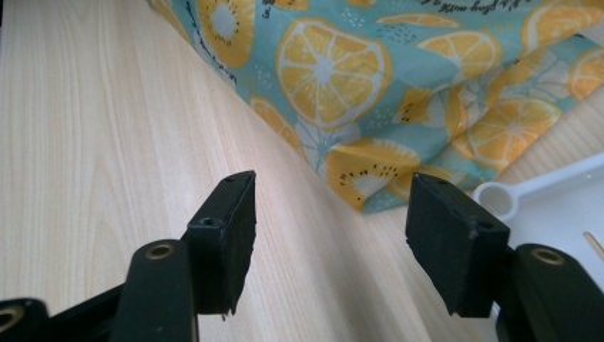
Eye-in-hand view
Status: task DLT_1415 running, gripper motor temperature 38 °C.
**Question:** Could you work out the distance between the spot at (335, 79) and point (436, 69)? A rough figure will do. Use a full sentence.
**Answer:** From the spot at (335, 79) to point (436, 69) it is 4 cm.

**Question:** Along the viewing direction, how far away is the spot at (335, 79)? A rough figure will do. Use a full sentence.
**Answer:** The spot at (335, 79) appears at a camera distance of 13 cm.

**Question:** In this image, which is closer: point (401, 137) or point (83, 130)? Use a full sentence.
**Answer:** Depth-wise, of point (401, 137) and point (83, 130), the nearer is point (401, 137).

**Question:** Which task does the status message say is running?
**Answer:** DLT_1415

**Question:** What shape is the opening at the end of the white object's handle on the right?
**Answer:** Round

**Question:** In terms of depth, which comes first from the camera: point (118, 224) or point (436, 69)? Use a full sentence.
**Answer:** Between point (118, 224) and point (436, 69), the lens is nearest to point (436, 69).

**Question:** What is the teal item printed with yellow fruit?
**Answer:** A piece of patterned fabric

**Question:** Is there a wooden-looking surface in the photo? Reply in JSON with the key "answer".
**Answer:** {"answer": "yes"}

